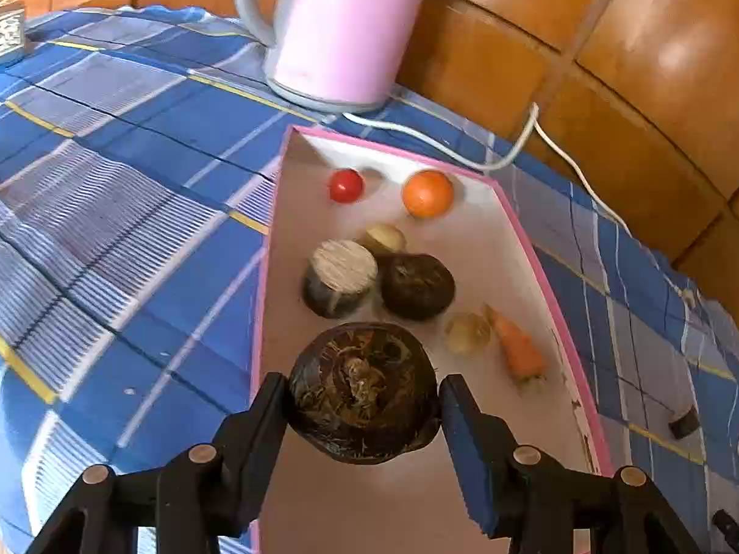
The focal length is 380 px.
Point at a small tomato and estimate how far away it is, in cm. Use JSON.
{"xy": [346, 186], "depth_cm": 25.2}
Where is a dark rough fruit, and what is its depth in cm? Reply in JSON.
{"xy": [363, 401], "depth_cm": 9.6}
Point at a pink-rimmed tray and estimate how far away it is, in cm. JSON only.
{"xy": [543, 279], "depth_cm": 24.7}
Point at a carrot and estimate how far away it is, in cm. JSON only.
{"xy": [519, 352], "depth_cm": 21.3}
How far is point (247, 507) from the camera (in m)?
0.065
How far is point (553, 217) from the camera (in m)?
0.394
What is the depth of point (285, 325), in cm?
18.9
